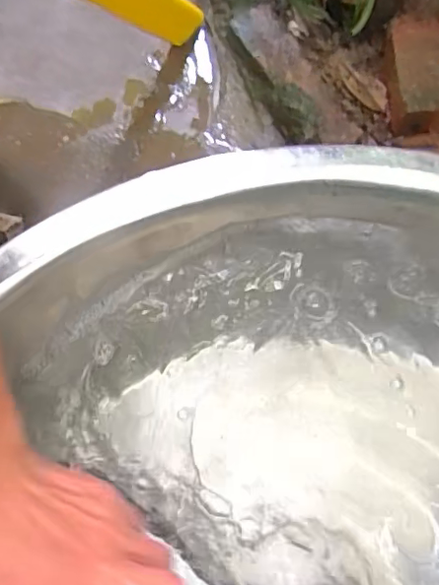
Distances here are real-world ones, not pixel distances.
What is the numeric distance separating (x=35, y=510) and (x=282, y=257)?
23.5 centimetres

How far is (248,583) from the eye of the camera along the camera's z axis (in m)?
0.366

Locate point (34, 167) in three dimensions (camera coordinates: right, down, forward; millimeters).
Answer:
(-184, -123, 539)

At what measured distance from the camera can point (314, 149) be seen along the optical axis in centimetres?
36.8

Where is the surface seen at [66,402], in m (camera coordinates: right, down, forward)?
(-0.107, 0.076, 0.382)

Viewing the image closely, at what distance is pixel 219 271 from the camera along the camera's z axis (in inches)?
16.23

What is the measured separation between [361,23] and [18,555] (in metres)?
0.530

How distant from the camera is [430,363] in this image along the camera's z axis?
0.430m

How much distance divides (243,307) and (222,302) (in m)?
0.015

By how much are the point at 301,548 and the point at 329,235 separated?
213 mm

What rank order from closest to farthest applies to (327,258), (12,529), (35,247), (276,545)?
1. (12,529)
2. (35,247)
3. (276,545)
4. (327,258)

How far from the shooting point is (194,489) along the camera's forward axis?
380 mm

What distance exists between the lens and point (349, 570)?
381 millimetres

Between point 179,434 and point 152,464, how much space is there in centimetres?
2.7

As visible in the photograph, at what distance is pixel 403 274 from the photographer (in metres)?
0.430

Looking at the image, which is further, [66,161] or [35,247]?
[66,161]

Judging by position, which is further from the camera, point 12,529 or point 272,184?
point 272,184

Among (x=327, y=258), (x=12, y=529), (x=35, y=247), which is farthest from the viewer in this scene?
(x=327, y=258)

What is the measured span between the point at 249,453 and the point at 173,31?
40.9 cm

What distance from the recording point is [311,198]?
38.2 cm

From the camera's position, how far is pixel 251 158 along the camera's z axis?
1.206 feet

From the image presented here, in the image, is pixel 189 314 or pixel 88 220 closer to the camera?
pixel 88 220

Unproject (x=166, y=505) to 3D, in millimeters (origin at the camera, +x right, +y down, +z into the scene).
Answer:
(-36, 140, 368)
